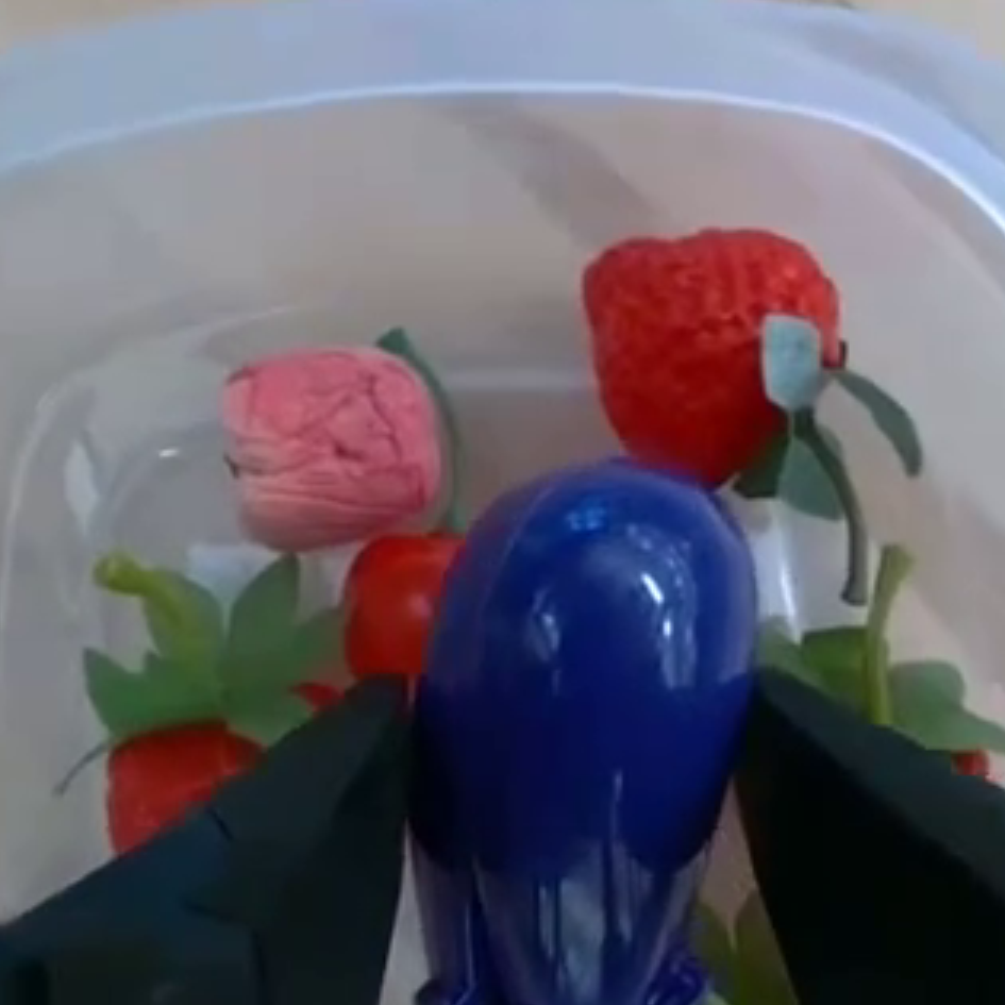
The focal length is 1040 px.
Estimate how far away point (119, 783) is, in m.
0.131
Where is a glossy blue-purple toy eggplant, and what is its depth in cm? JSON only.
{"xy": [582, 690], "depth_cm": 8.5}
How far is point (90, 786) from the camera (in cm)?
15.2
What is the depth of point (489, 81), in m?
0.152
